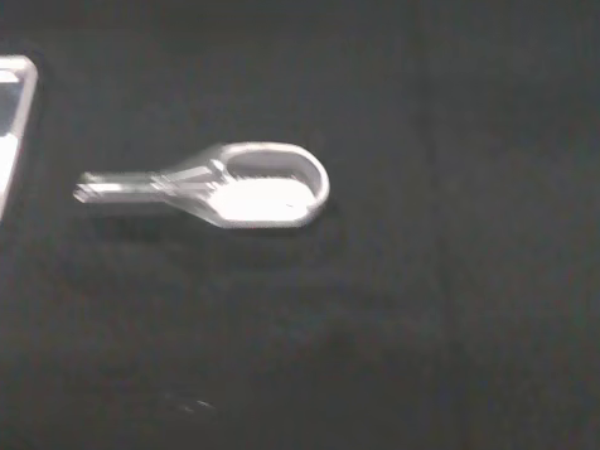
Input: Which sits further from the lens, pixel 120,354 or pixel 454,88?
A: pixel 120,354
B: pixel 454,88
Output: B
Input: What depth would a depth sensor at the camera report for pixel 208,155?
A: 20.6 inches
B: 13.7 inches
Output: B
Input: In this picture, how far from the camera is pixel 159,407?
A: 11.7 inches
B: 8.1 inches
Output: A
